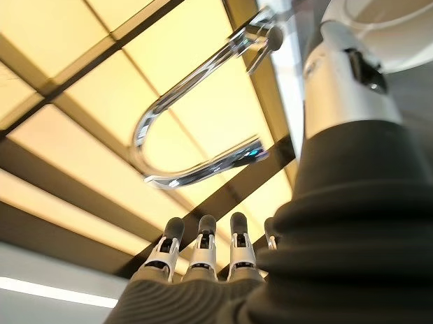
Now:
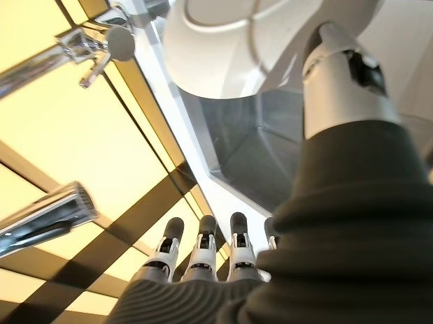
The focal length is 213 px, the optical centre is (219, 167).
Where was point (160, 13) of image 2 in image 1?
[302, 7]
